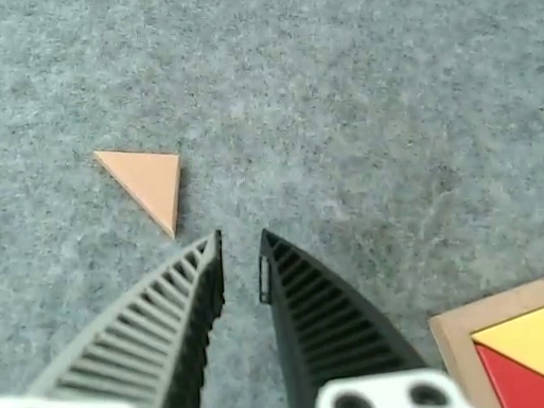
need distance the grey carpet located at (x=383, y=57) to pixel (x=294, y=117)
Answer:
5.2 centimeters.
Depth estimate for the grey carpet located at (x=383, y=57), please.
Answer:
21.7 centimeters.
I want to know how far pixel (x=185, y=358) is from the camera.
Answer:
9.0 centimeters.
Which is closest to the camera between pixel (x=294, y=117) and pixel (x=129, y=368)?
Answer:
Pixel (x=129, y=368).
distance from camera to pixel (x=29, y=212)?
Answer:
18.7 centimeters.
